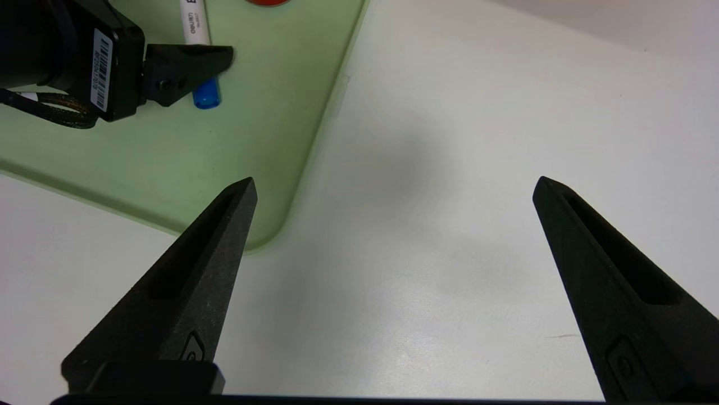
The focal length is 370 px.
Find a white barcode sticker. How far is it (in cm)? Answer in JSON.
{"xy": [103, 43], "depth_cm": 17.4}
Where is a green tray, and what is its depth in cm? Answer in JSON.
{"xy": [146, 166], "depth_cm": 24.6}
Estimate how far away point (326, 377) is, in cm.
23.9
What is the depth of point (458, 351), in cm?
24.0
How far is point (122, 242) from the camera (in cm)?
24.4
